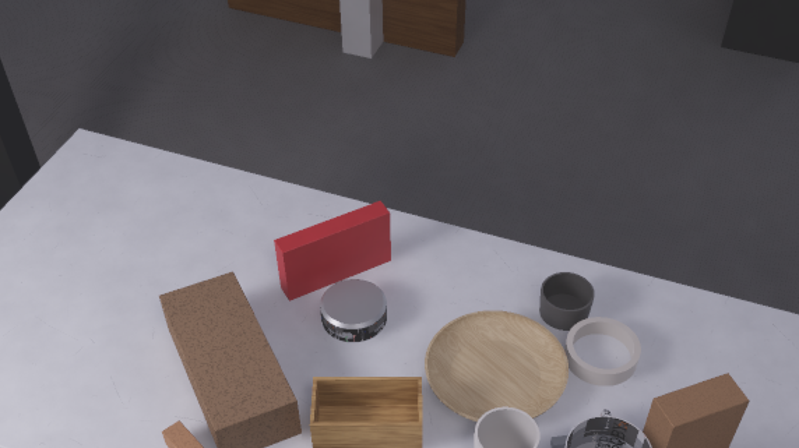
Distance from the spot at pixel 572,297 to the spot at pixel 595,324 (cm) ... 6.6
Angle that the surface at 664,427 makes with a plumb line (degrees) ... 1
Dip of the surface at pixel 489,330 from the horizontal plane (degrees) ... 26
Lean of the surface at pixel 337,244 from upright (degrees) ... 0
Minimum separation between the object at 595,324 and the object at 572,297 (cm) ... 0.5
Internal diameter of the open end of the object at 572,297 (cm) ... 6.3
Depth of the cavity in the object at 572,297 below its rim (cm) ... 3.7
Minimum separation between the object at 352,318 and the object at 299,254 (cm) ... 2.7
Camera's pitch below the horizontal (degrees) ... 44
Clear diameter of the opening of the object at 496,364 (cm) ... 16.9
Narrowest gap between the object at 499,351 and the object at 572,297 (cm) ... 2.2
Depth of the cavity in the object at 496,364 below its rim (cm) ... 2.1
